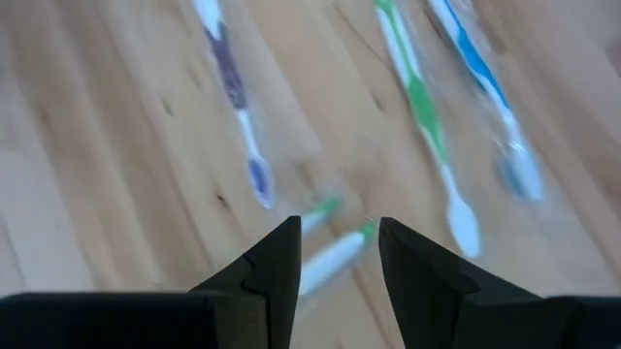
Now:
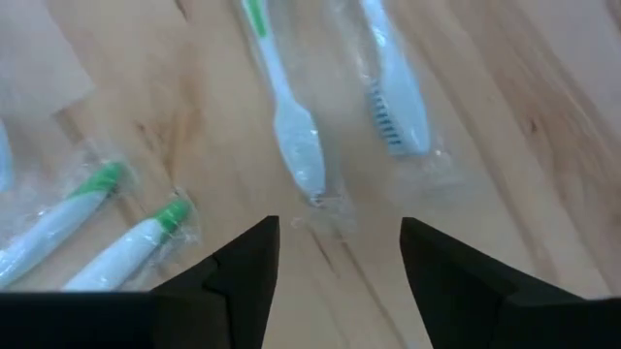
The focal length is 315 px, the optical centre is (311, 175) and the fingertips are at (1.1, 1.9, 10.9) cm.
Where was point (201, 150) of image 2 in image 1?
[386, 192]
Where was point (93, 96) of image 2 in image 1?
[321, 155]
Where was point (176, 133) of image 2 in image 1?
[370, 180]
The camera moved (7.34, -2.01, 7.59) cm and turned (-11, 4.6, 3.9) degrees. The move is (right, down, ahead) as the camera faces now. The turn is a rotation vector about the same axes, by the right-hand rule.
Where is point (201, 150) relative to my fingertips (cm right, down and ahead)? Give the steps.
Same point in image 1: (386, 192)
Lens distortion: small
Corrected for the turn = (386, 192) rotated by (11, -4.6, -3.9) degrees = (359, 127)
Shift in x = 359 − 201 = 158 px
Pixels from centre = 359 − 311 = 48 px
Depth = (focal length × move right − pixels from centre × move ahead) / shift = (315 × 7.34 − 48 × 7.59) / 158 = (2312.1 − 364.32) / 158 = 1947.78 / 158 = 12.3 cm
Right of the camera = (x − centre x) × depth / focal length = (201 − 311) × 12.3 / 315 = -4.3 cm
Down from the camera = (y − centre y) × depth / focal length = (150 − 175) × 12.3 / 315 = -1.0 cm
Offset = (right, down, depth) − fingertips = (-4.3, -1.0, 12.3) − (1.1, 1.9, 10.9) = (-5.4, -2.9, 1.4) cm
Between the fingers? no
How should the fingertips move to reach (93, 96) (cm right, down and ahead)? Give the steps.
Same point in image 1: (321, 155)
Lens distortion: small
Corrected for the turn = (321, 155) rotated by (11, -4.6, -3.9) degrees = (292, 93)
Shift in x = 292 − 93 = 199 px
Pixels from centre = 292 − 311 = -19 px
Depth = (focal length × move right − pixels from centre × move ahead) / shift = (315 × 7.34 − (-19) × 7.59) / 199 = (2312.1 − (-144.21)) / 199 = 2456.31 / 199 = 12.3 cm
Right of the camera = (x − centre x) × depth / focal length = (93 − 311) × 12.3 / 315 = -8.5 cm
Down from the camera = (y − centre y) × depth / focal length = (96 − 175) × 12.3 / 315 = -3.1 cm
Offset = (right, down, depth) − fingertips = (-8.5, -3.1, 12.3) − (1.1, 1.9, 10.9) = (-9.6, -5.0, 1.4) cm
Between the fingers? no
